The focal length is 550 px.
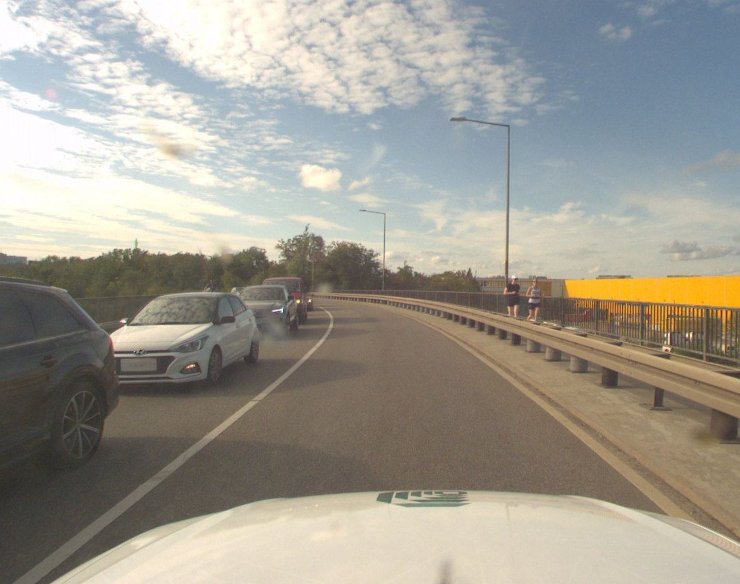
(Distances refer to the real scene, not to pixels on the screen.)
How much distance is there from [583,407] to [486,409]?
1.13m

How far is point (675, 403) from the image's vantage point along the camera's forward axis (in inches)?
244

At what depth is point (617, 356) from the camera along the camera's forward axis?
6496 millimetres

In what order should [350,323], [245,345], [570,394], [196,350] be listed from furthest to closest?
[350,323] > [245,345] > [196,350] > [570,394]

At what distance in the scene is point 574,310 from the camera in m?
16.2

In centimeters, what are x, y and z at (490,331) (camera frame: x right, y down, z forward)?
(335, 109, 1521)

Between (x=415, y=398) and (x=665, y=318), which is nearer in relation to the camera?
(x=415, y=398)

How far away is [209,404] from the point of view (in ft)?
24.7

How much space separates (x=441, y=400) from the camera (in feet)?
24.0

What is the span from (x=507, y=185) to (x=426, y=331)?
964cm

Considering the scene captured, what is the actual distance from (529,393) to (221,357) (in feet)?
16.4

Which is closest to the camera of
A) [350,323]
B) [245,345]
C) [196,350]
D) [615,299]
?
[196,350]

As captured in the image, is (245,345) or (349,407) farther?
(245,345)

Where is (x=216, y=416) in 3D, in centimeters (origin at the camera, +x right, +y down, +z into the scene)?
(-181, 146, 679)

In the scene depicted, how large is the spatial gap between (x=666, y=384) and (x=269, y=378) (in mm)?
6347

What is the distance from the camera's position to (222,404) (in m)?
7.56

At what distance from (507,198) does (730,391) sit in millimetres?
20816

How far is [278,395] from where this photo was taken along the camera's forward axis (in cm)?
807

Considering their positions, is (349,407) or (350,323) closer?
(349,407)

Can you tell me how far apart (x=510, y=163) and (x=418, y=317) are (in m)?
7.94

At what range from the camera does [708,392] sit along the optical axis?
4488mm

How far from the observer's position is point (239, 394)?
322 inches

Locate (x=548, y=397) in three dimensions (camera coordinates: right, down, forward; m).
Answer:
(2.34, 1.36, 7.14)
